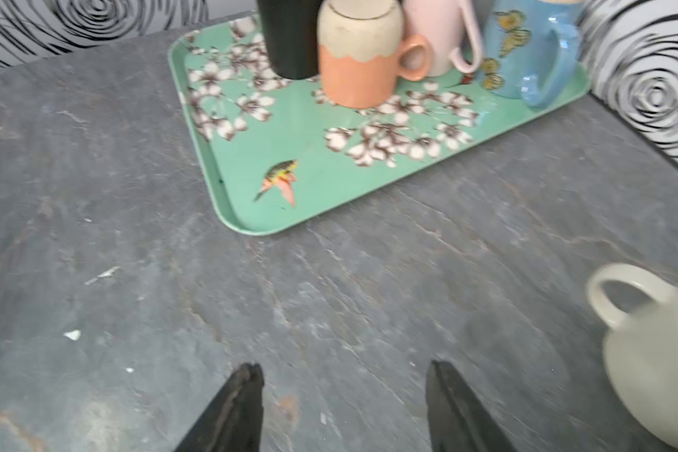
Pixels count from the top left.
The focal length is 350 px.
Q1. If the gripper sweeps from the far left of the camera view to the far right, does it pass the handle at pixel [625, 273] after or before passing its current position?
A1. after

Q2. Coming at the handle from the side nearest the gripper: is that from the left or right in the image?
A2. left

